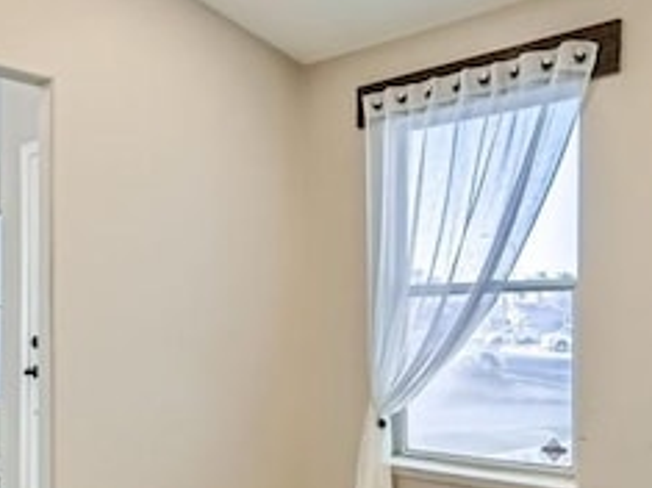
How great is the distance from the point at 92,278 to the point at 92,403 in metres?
0.51

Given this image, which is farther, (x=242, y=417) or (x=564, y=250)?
(x=242, y=417)

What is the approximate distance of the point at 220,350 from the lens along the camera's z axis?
149 inches

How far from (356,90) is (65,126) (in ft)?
4.59

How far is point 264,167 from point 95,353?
129cm

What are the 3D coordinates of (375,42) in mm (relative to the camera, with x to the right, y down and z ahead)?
(236, -922, 3916)

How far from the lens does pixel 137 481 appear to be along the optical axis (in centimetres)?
341

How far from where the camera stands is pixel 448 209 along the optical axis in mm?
3474

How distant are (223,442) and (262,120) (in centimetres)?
157

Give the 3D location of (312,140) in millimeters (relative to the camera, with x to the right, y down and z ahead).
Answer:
(-68, -515, 4234)

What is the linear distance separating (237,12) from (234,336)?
4.91ft

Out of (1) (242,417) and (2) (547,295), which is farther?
(1) (242,417)

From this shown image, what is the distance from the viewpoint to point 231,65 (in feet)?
13.0

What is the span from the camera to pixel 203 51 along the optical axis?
384 cm

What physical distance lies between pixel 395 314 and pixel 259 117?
1.21 meters

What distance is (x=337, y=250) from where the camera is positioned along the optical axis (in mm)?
4035

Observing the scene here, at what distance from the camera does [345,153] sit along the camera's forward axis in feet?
13.3

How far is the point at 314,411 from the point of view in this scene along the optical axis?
13.4ft

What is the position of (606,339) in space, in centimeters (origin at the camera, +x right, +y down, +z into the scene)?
(105, 37, 303)

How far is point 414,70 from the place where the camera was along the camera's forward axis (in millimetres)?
3755
